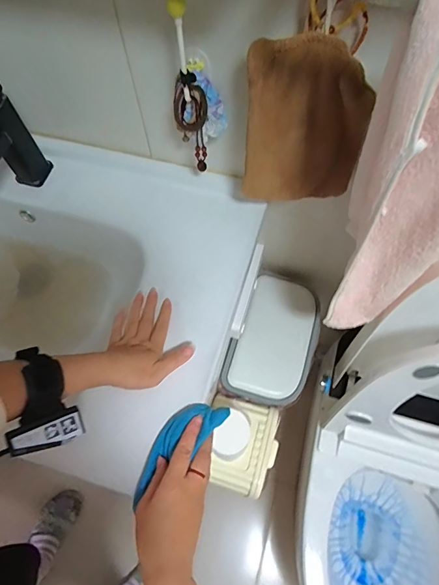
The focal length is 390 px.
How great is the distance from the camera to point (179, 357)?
0.50m

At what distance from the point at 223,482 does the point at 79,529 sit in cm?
66.6

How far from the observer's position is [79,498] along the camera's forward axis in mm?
1141

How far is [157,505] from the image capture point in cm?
40.8

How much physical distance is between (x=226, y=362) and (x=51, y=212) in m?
0.41

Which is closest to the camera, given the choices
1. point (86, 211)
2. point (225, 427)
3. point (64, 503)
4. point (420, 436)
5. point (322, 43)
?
point (322, 43)

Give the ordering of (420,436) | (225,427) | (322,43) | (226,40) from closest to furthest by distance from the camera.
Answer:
(322,43) < (226,40) < (225,427) < (420,436)

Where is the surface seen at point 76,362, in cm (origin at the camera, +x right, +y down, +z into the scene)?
(-15.3, 7.5, 41.5)

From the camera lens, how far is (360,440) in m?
0.80

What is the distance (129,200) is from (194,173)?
0.387ft

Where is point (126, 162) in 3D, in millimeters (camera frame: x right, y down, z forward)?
(-156, -217, 650)

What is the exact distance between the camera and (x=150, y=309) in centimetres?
55.0

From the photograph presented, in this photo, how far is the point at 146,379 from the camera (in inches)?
18.30

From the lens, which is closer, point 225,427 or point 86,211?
point 225,427

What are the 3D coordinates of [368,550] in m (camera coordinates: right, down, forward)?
(0.360, 0.622, 0.937)

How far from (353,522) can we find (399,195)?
89.9cm

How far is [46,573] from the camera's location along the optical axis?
3.258ft

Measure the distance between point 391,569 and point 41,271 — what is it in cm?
99.5

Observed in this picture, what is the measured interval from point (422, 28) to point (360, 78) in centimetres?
17.3

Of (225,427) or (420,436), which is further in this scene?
(420,436)

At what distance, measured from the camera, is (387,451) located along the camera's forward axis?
794 millimetres

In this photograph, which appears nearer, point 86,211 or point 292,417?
point 86,211

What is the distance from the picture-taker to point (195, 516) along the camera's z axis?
0.42 metres
